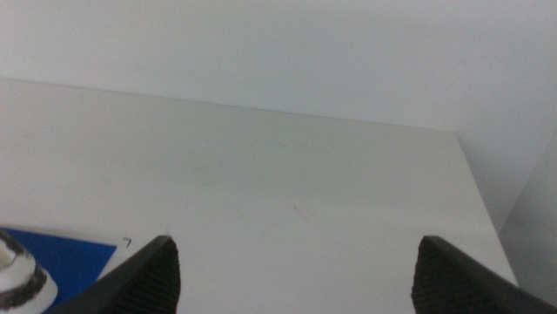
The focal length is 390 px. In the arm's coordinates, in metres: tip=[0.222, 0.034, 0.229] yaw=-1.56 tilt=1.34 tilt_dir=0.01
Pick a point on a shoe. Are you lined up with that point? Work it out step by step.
Shoe: pixel (28, 284)
Going straight down, the gripper lands: below the picture
Gap right in the picture ≈ -0.191 m
Gap up in the picture ≈ 0.112 m
Picture right, in the arm's axes = (cos(yaw), sin(yaw)) = (cos(-1.56), sin(-1.56)) = (0.011, -1.000)
Picture up, in the arm's axes = (-sin(yaw), cos(yaw)) = (1.000, 0.011)
Move = gap right * picture right + gap up * picture up = -0.191 * (0.011, -1.000) + 0.112 * (1.000, 0.011) = (0.110, 0.192) m
New position = tip + move = (0.222, 0.034) + (0.110, 0.192) = (0.332, 0.226) m
Distance to move = sqrt(0.110^2 + 0.192^2) = 0.221 m
Lined up (within 0.02 m)? 0.221 >= 0.02, so no
